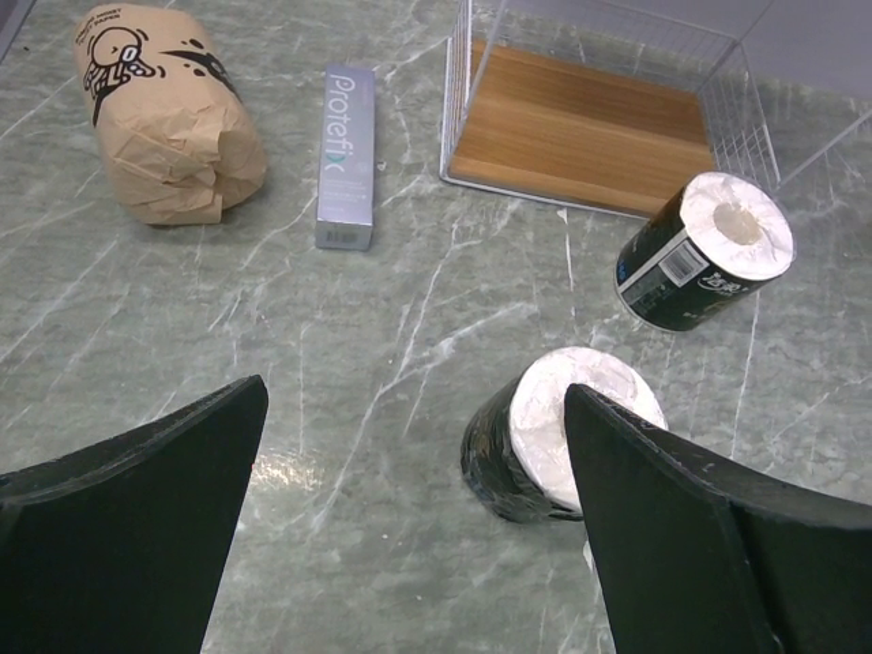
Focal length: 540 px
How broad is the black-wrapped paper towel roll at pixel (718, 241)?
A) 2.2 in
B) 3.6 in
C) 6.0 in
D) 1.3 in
B
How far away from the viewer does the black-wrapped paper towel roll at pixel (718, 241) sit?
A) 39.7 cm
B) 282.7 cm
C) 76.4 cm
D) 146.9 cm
A
